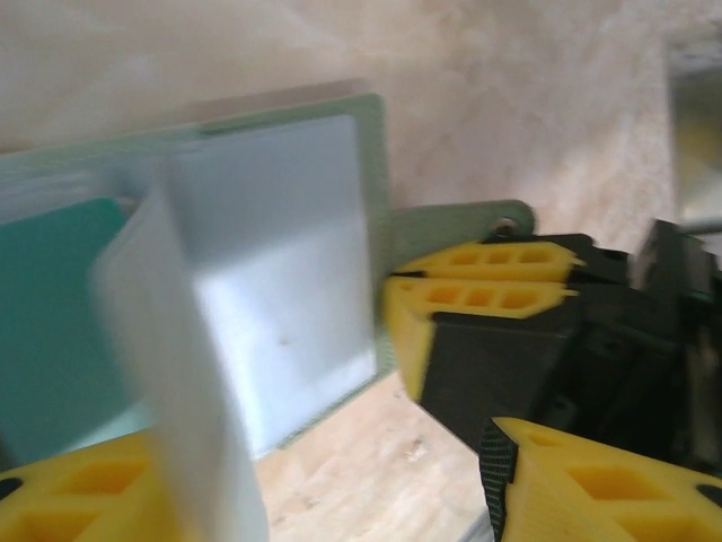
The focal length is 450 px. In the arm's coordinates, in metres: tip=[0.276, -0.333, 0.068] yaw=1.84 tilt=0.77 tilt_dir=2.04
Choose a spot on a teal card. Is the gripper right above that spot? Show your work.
Teal card: pixel (56, 306)
Going straight down, the gripper lands at: (244, 358)
Error right in the picture: about -0.042 m
Error up in the picture: about 0.028 m
Picture right, in the arm's axes = (cos(yaw), sin(yaw)) = (cos(1.84), sin(1.84)) = (-0.266, 0.964)
Picture up, in the arm's axes = (-sin(yaw), cos(yaw)) = (-0.964, -0.266)
Move = error right * picture right + error up * picture up = -0.042 * (-0.266, 0.964) + 0.028 * (-0.964, -0.266) = (-0.016, -0.048) m
Target = tip + move = (0.276, -0.333) + (-0.016, -0.048) = (0.260, -0.381) m
Distance to move = sqrt((-0.016)^2 + (-0.048)^2) = 0.051 m
Lined up (within 0.02 m)? 0.051 >= 0.02, so no
